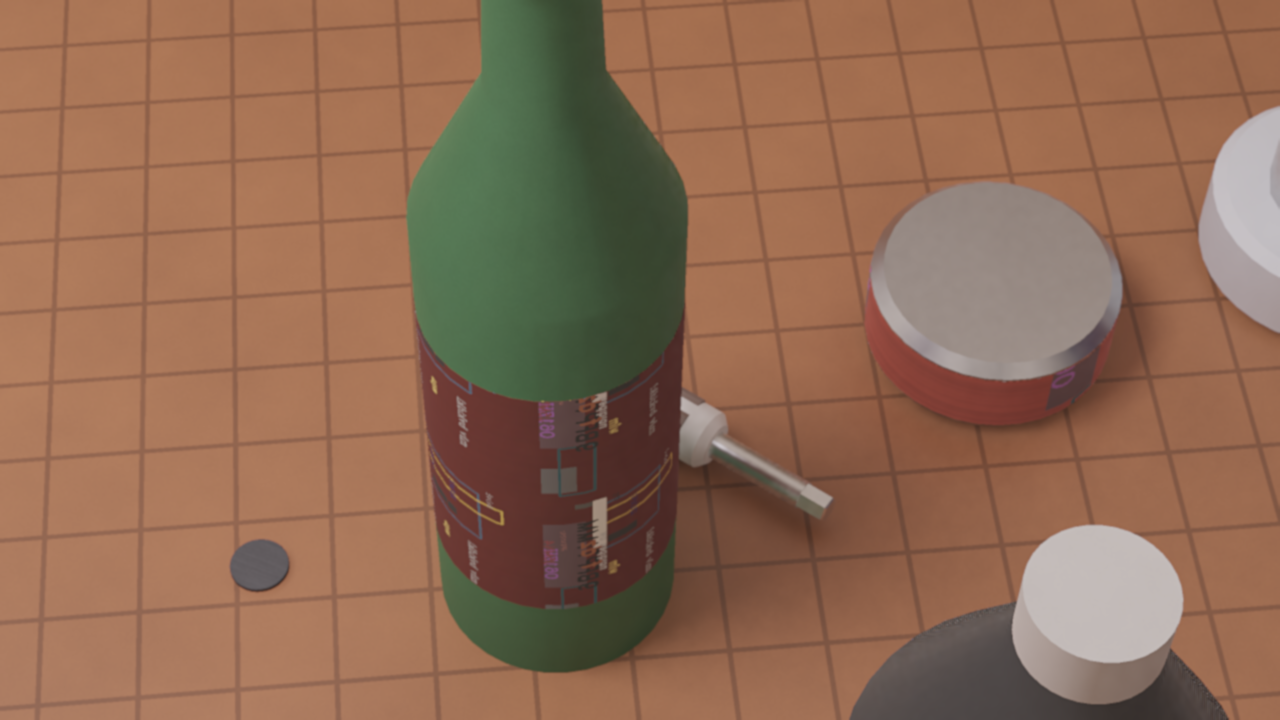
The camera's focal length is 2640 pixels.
<question>Which one is more in the foreground, the can at (992,303) or the point at (671,270)?</question>
<answer>point at (671,270)</answer>
<question>Which one is more in the foreground, the coin at (259,565) or the point at (614,403)?</question>
<answer>point at (614,403)</answer>
<question>Please report the distance between the lens and the point at (720,449). Measure in inches. Leave out the unit.</question>
<answer>34.3</answer>
<question>What's the 3D distance the point at (696,388) to the can at (992,303) in inches? Leave out the unit.</question>
<answer>4.1</answer>
